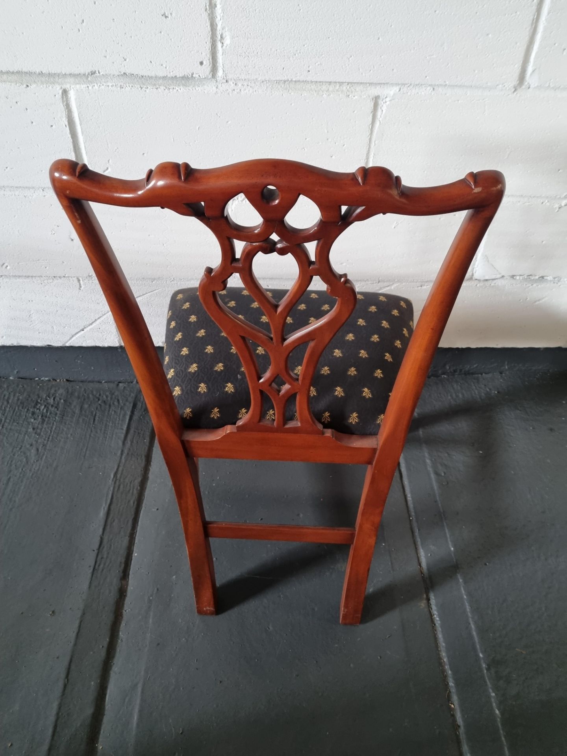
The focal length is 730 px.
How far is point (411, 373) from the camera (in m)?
0.75
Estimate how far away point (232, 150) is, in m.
1.05
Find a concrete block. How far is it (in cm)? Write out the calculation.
Position in the image: (219, 128)
Opposite edges: (83, 128), (367, 128)
Span in the image = 367 - 83 = 284 px
Real span: about 40.0 cm
Depth = focal length * real span / span in the image = 730 * 40.0 / 284 = 102.8 cm
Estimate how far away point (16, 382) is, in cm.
138.8
